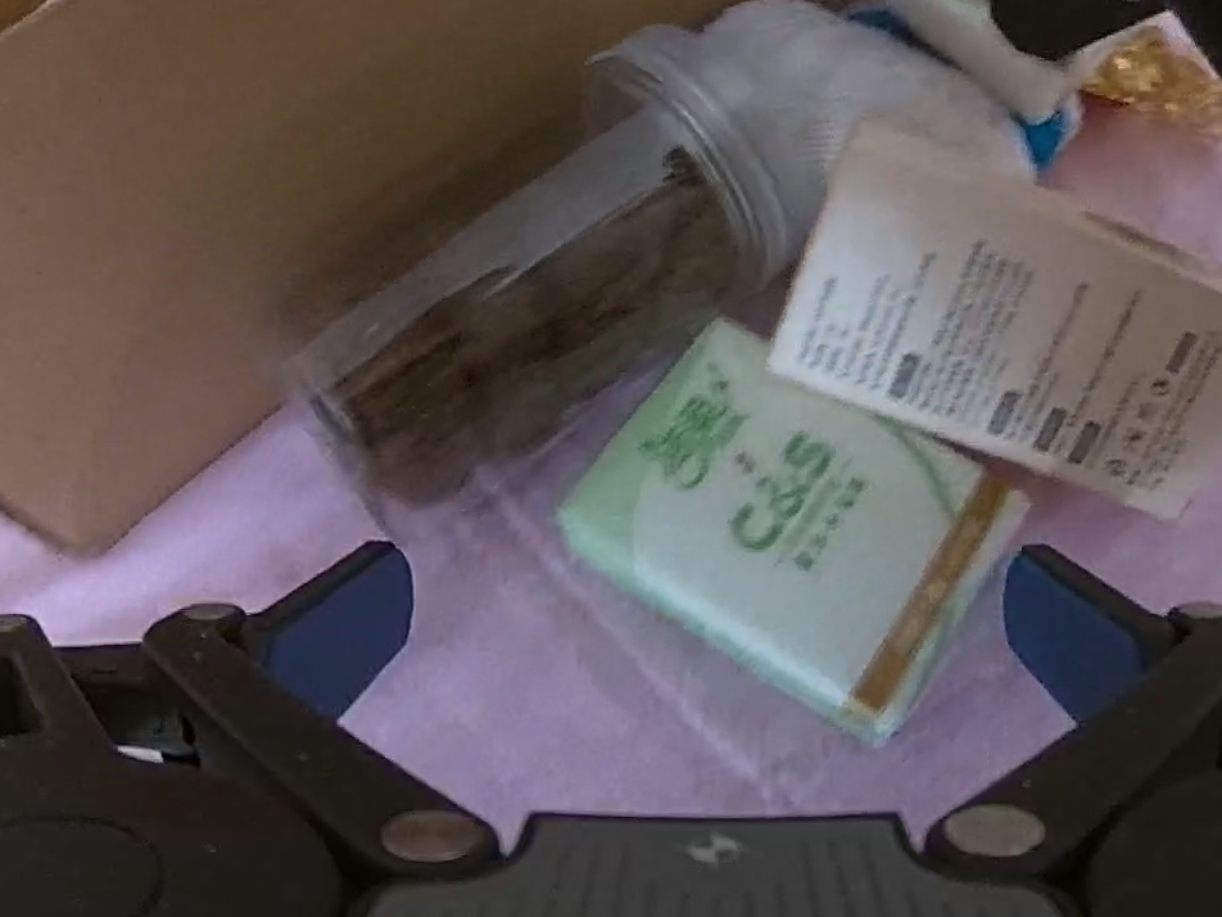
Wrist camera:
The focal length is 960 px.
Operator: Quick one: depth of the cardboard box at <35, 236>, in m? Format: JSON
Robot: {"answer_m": 0.111}
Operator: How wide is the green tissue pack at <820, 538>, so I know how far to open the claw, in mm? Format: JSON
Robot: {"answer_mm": 59}
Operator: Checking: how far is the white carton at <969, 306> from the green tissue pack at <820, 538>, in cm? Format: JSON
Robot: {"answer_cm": 4.1}
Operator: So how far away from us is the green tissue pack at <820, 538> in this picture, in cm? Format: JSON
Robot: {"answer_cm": 14.1}
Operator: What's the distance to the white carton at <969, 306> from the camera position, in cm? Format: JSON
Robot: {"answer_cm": 13.7}
